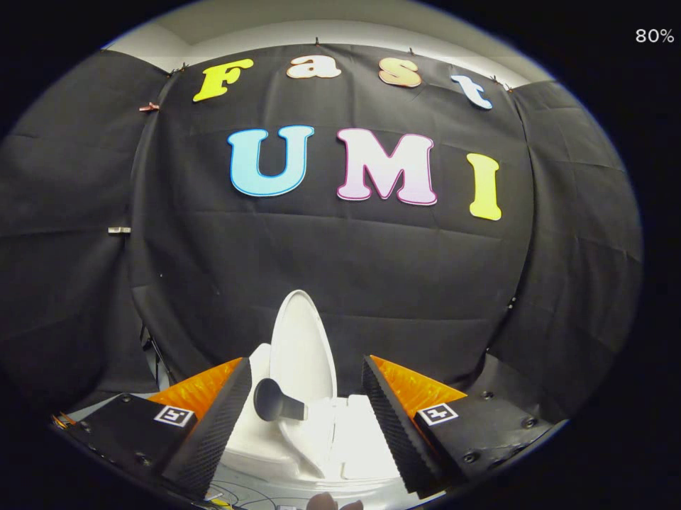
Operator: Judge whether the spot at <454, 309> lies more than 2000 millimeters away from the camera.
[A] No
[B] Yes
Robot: [A]
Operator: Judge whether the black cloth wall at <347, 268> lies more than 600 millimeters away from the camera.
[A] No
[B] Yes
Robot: [B]
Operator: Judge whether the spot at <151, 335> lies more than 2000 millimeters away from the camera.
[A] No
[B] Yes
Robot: [A]
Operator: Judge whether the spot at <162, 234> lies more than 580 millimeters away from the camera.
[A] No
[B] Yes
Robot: [B]
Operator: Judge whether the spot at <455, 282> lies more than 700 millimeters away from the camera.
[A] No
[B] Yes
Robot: [B]
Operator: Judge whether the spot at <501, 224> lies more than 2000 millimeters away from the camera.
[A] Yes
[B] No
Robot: [B]
